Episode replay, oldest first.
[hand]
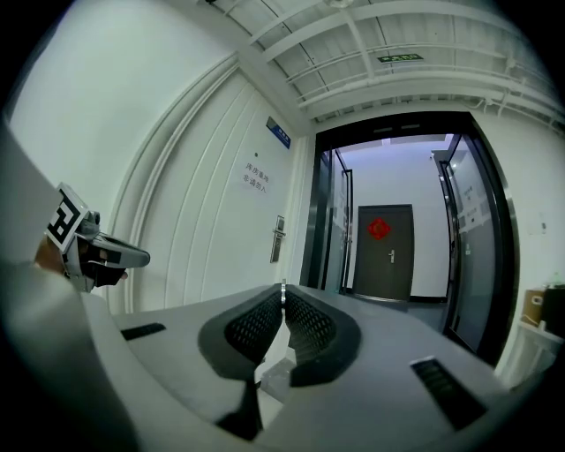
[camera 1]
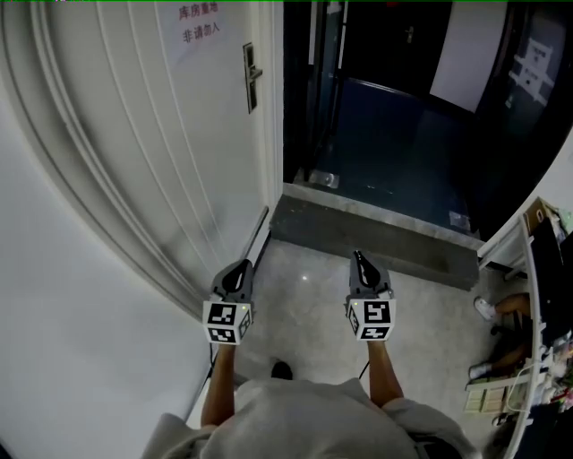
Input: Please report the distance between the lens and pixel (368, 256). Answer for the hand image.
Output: About 113.4 in
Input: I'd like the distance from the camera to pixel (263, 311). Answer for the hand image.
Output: About 3.2 in
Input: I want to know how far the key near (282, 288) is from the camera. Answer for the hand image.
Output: About 3.9 in
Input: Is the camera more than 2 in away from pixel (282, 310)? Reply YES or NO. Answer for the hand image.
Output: YES
